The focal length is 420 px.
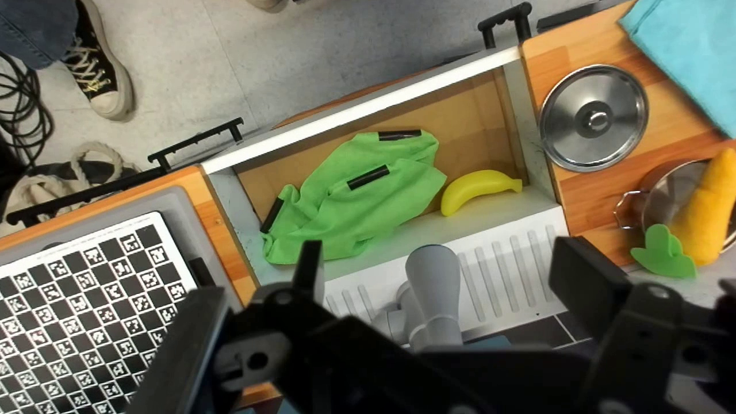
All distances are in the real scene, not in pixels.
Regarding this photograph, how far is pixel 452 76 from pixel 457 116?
9.1cm

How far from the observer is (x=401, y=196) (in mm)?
478

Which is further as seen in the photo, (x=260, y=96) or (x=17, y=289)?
(x=260, y=96)

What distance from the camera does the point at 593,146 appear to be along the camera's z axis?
0.40 m

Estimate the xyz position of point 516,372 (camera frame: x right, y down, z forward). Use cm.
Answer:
(3.1, 3.5, 8.9)

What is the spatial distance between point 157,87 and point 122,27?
0.14 m

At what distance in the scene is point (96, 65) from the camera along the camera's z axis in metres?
0.88

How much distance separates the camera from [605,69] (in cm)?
36.5

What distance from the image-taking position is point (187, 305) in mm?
107

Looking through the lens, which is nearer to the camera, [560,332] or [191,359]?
[191,359]

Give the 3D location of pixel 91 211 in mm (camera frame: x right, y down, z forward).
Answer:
(-284, 4, 434)

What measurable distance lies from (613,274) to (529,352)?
50 mm

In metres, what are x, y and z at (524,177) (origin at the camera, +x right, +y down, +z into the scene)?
(0.187, -0.036, 0.504)

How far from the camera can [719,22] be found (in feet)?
1.11

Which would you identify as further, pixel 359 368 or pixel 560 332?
pixel 560 332

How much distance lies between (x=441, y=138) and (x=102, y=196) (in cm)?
43.1

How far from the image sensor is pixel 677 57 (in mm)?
343

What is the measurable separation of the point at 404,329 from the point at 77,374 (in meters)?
0.35

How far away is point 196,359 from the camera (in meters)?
0.09

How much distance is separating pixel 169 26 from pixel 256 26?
191 mm

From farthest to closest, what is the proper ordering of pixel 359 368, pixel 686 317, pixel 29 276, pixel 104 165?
pixel 104 165, pixel 29 276, pixel 686 317, pixel 359 368

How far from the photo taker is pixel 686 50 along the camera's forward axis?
1.122 ft

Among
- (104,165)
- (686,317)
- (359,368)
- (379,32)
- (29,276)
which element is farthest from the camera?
(104,165)
